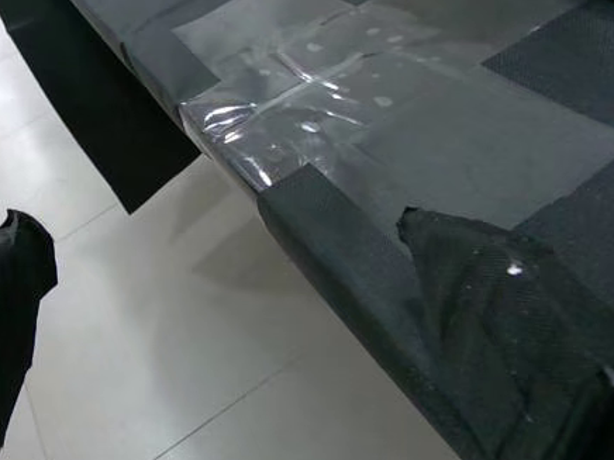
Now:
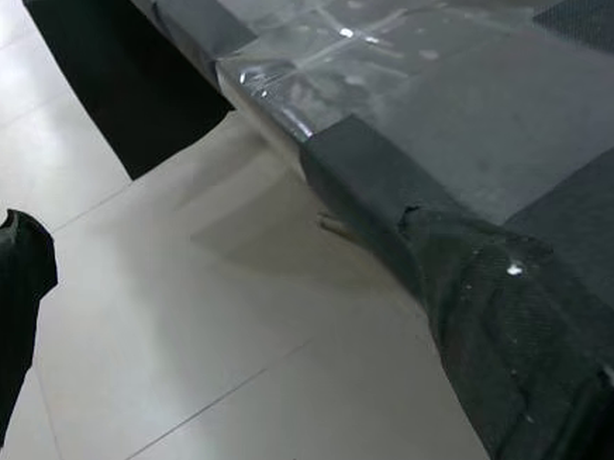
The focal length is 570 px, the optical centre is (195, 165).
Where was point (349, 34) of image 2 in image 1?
[308, 78]
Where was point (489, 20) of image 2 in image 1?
[441, 65]
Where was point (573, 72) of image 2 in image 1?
[518, 120]
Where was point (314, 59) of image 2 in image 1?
[274, 105]
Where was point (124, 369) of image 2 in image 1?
[116, 390]
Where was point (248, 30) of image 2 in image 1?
[211, 73]
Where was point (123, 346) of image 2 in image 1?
[114, 367]
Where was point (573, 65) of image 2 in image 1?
[519, 113]
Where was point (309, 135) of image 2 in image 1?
[268, 184]
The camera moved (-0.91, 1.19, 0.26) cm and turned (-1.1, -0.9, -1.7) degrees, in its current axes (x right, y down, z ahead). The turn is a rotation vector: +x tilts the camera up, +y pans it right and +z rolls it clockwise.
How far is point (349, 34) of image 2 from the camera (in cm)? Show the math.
Same point in image 1: (308, 78)
Lens distortion: small
Corrected for the turn = (308, 78) rotated by (1.1, 0.9, 1.7) degrees = (320, 70)
Parallax in y = 70 − 34 = 36 px
Pixels from centre = 70 − 165 = -95 px
Depth = (focal length × move down − pixels from centre × move ahead) ÷ parallax = (570 × 1.19 − (-95) × 0.26) ÷ 36 = (678.3 − (-24.7)) ÷ 36 = 703 ÷ 36 = 19.5 cm
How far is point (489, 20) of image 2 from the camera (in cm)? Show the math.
Same point in image 1: (441, 65)
Lens distortion: small
Corrected for the turn = (441, 65) rotated by (1.1, 0.9, 1.7) degrees = (456, 61)
Parallax in y = 61 − 20 = 41 px
Pixels from centre = 61 − 165 = -104 px
Depth = (focal length × move down − pixels from centre × move ahead) ÷ parallax = (570 × 1.19 − (-104) × 0.26) ÷ 41 = (678.3 − (-27.04)) ÷ 41 = 705.34 ÷ 41 = 17.2 cm
